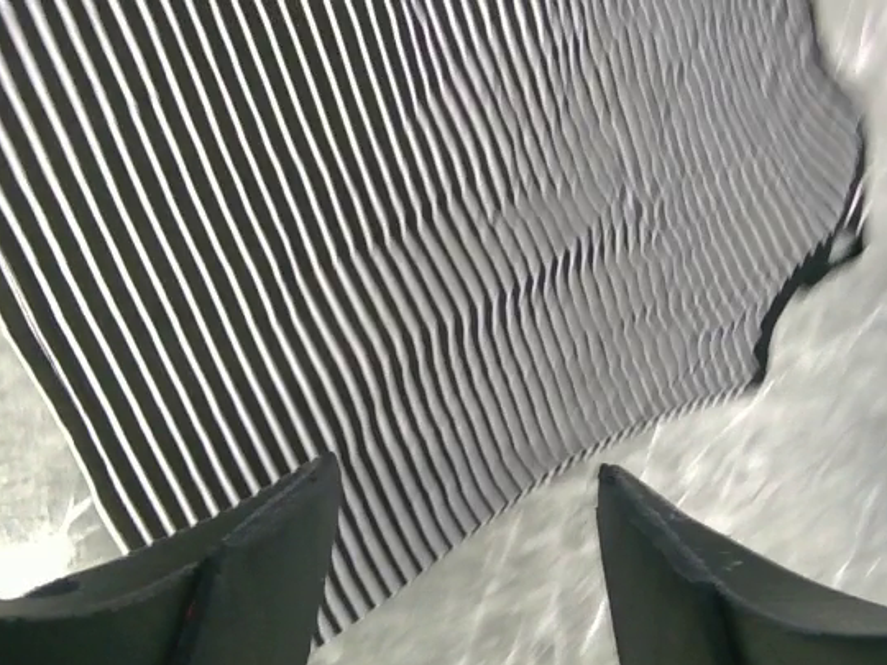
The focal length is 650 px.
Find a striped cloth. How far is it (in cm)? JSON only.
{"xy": [437, 242], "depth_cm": 33.0}
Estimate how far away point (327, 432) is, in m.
0.311
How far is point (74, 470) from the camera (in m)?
0.264
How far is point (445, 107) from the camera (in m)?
0.326
